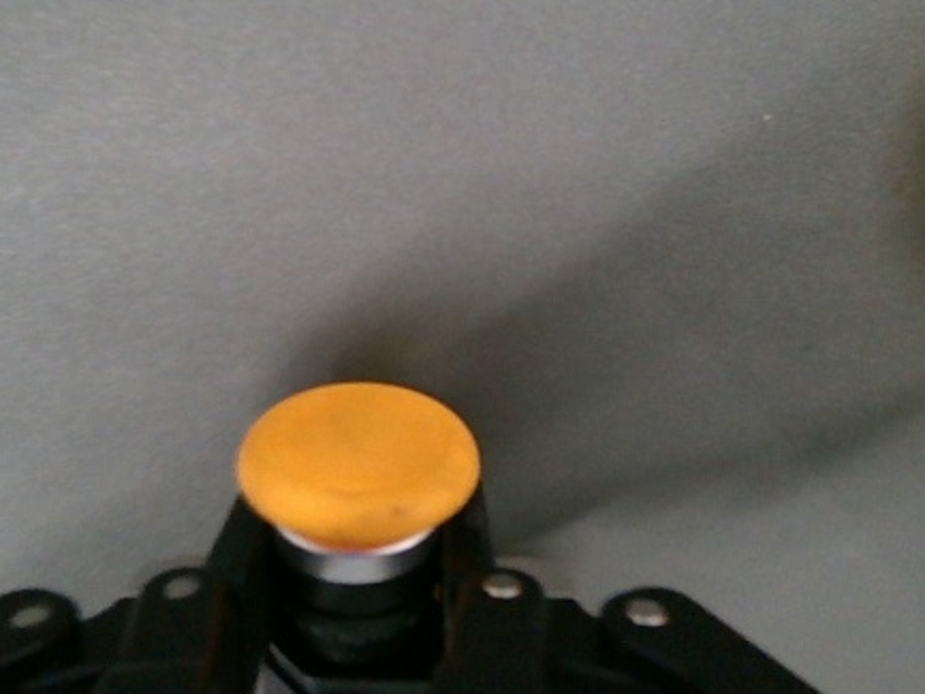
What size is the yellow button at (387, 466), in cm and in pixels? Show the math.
True span ≈ 3.7 cm
Opposite edges: (238, 466), (479, 466)
Span in pixels = 479 − 238 = 241 px
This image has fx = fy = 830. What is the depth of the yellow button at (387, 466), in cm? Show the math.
Distance = focal length × true span ÷ span in pixels = 830 × 3.7 ÷ 241 = 12.7 cm
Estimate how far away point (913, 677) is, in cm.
16.0
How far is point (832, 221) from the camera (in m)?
0.136
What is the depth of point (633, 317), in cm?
14.2
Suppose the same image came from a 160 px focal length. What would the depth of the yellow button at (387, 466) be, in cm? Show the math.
Distance = focal length × true span ÷ span in pixels = 160 × 3.7 ÷ 241 = 2.5 cm
